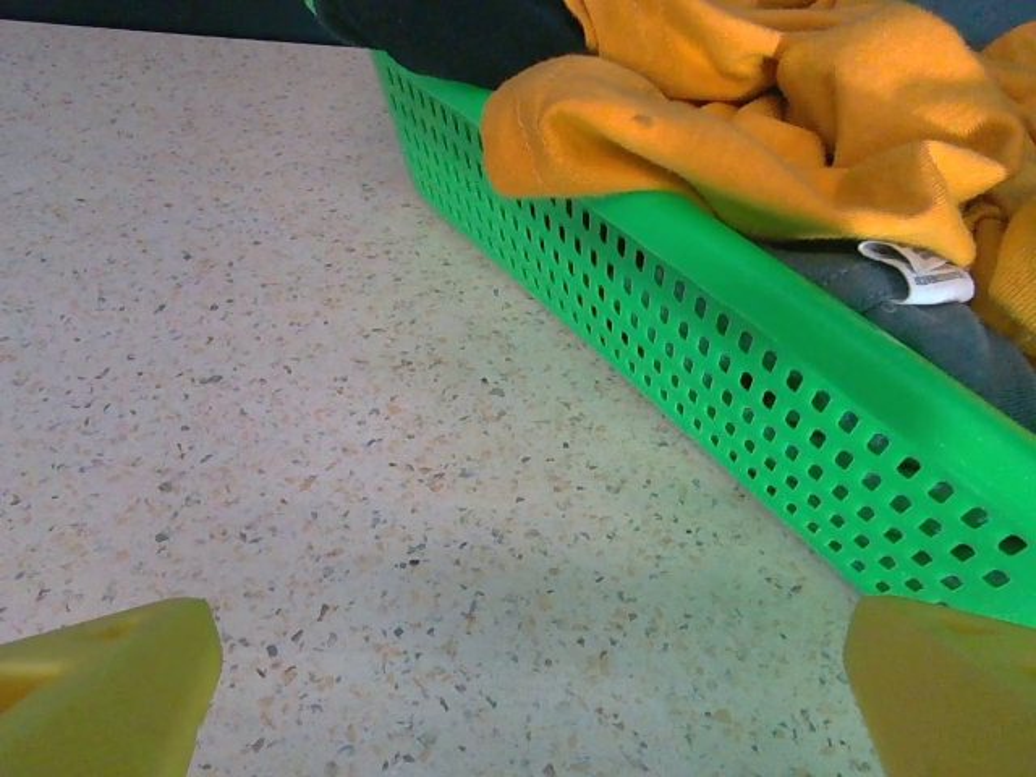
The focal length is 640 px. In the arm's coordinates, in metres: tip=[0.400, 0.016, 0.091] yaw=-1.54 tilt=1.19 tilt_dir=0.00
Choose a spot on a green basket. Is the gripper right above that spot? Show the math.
Green basket: at (900, 476)
Spot straight below the gripper: (507, 756)
Offset right in the picture ≈ 0.080 m
Offset up in the picture ≈ 0.041 m
Picture right, in the arm's axes = (cos(yaw), sin(yaw)) = (cos(-1.54), sin(-1.54)) = (0.031, -1.000)
Picture up, in the arm's axes = (-sin(yaw), cos(yaw)) = (1.000, 0.031)
Move = offset right × picture right + offset up × picture up = 0.080 × (0.031, -1.000) + 0.041 × (1.000, 0.031) = (0.043, -0.079) m
Goal = tip + move = (0.400, 0.016) + (0.043, -0.079) = (0.443, -0.063) m
Length of the move = √(0.043² + (-0.079)²) = 0.090 m
Lined up (within 0.02 m)? 0.090 ≥ 0.02, so no
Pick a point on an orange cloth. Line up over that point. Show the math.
Orange cloth: at (806, 120)
Spot straight below the gripper: (507, 756)
Offset right in the picture ≈ 0.070 m
Offset up in the picture ≈ 0.122 m
Picture right, in the arm's axes = (cos(yaw), sin(yaw)) = (cos(-1.54), sin(-1.54)) = (0.031, -1.000)
Picture up, in the arm's axes = (-sin(yaw), cos(yaw)) = (1.000, 0.031)
Move = offset right × picture right + offset up × picture up = 0.070 × (0.031, -1.000) + 0.122 × (1.000, 0.031) = (0.124, -0.066) m
Goal = tip + move = (0.400, 0.016) + (0.124, -0.066) = (0.524, -0.050) m
Length of the move = √(0.124² + (-0.066)²) = 0.140 m
Lined up already (within 0.02 m)? 0.140 ≥ 0.02, so no
